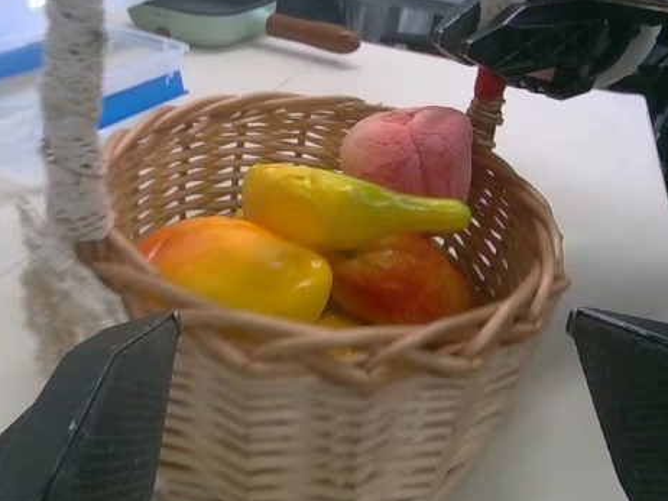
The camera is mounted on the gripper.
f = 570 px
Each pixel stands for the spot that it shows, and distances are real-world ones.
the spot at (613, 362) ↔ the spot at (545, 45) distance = 19.9 cm
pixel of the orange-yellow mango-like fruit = (232, 264)
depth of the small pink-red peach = 25.6 cm
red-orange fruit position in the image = (402, 278)
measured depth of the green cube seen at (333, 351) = no green cube visible
